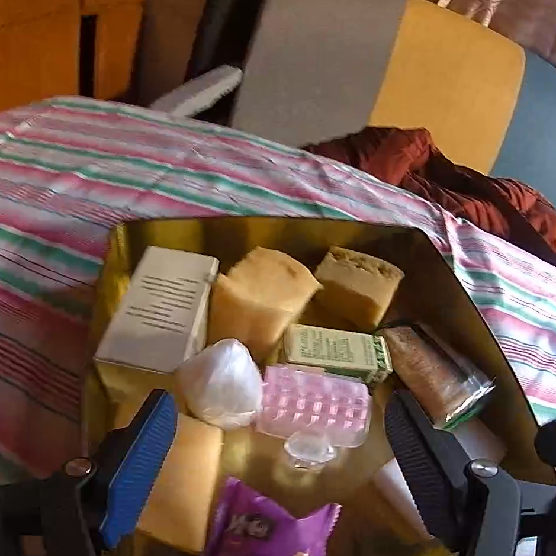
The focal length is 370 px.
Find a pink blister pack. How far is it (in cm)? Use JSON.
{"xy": [315, 404], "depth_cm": 20.3}
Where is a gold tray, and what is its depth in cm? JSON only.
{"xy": [461, 299], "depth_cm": 27.6}
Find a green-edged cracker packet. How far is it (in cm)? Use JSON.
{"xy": [436, 377], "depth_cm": 23.6}
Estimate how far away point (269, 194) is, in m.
0.409
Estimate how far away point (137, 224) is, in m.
0.261
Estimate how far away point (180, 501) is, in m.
0.147
